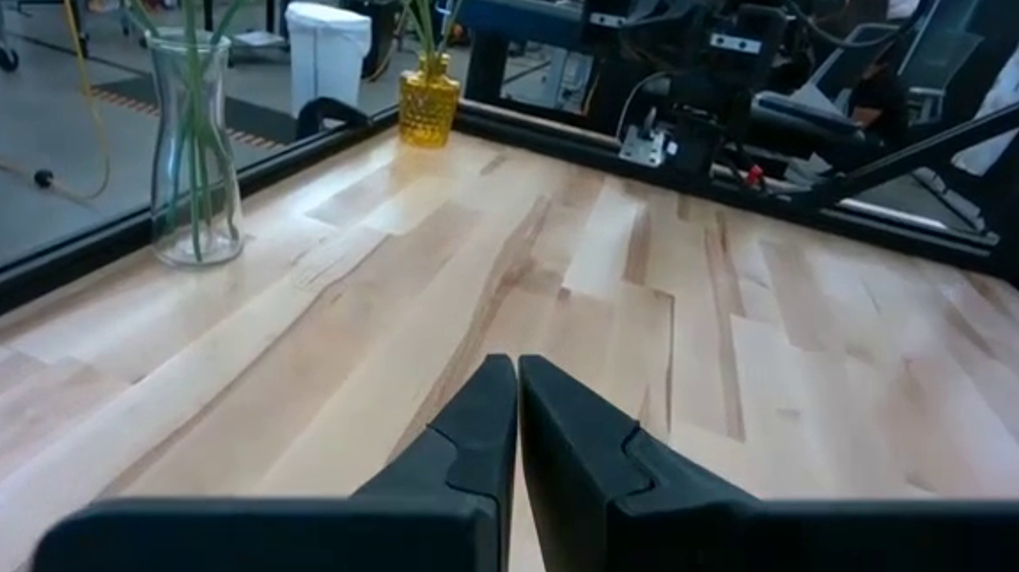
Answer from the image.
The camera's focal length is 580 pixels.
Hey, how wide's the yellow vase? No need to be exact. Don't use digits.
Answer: seven centimetres
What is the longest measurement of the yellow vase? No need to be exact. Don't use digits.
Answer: ten centimetres
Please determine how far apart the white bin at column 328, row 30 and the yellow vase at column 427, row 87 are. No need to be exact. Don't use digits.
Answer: two hundred seventy-five centimetres
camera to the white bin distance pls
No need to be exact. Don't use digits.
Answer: three hundred seven centimetres
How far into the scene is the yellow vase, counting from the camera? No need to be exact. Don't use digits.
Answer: sixty-six centimetres
